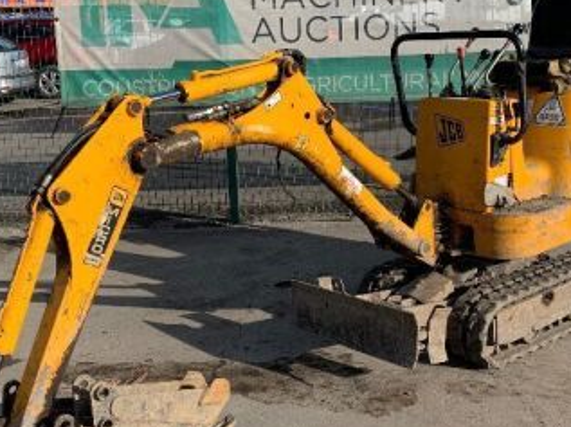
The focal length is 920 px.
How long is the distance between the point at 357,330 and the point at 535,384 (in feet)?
3.38

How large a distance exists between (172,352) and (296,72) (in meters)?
2.06

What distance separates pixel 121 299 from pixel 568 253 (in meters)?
3.24

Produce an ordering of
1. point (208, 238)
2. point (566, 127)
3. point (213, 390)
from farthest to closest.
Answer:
point (208, 238), point (566, 127), point (213, 390)

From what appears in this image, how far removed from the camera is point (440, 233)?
219 inches

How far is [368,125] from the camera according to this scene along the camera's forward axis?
11118 mm

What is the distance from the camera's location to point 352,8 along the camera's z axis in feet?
28.6

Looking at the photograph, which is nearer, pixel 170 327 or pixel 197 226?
pixel 170 327

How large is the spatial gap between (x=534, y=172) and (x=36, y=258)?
334 centimetres

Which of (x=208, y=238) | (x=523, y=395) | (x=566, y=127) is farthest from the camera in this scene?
(x=208, y=238)

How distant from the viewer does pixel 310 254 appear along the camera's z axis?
7.83 metres

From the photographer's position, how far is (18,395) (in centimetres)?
377

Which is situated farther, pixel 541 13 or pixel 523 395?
pixel 541 13

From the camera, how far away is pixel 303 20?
8.78 meters

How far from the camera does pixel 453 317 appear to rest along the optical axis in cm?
513

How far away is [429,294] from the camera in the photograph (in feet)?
17.1

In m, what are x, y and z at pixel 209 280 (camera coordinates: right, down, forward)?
(-0.59, 0.52, 7.28)

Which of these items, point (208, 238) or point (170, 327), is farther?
point (208, 238)

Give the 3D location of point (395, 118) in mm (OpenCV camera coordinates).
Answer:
(1262, -1096, 10453)

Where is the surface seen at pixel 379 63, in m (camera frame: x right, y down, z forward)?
(0.91, -1.45, 8.85)

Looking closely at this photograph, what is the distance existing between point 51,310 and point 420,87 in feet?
19.2

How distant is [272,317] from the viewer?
6299 millimetres

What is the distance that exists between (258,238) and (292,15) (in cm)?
217
